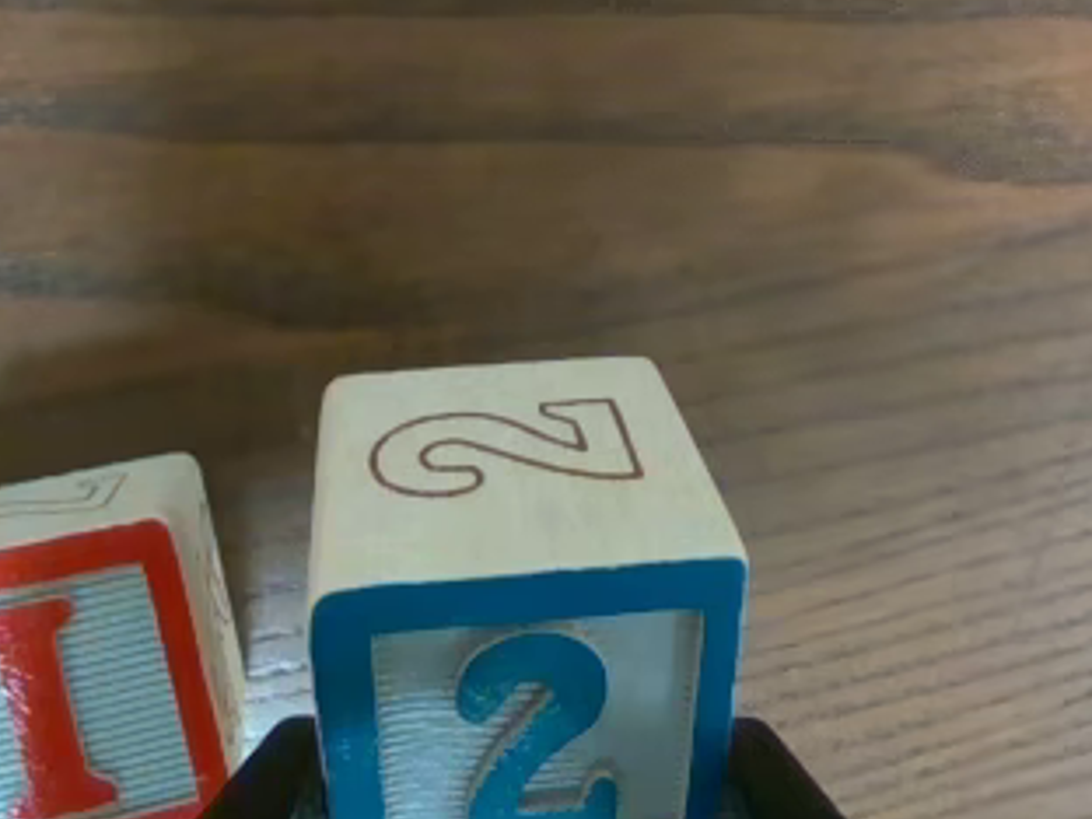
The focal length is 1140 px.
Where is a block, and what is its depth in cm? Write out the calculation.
Pixel: (523, 537)
Opposite edges: (313, 634), (743, 605)
Span in the image = √((743 - 313)² + (634 - 605)²) = 431 px
True span ≈ 2.9 cm
Depth = focal length × true span / span in the image = 1140 × 2.9 / 431 = 7.7 cm
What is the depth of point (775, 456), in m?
0.141
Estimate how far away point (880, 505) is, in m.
0.144
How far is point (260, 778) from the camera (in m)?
0.081
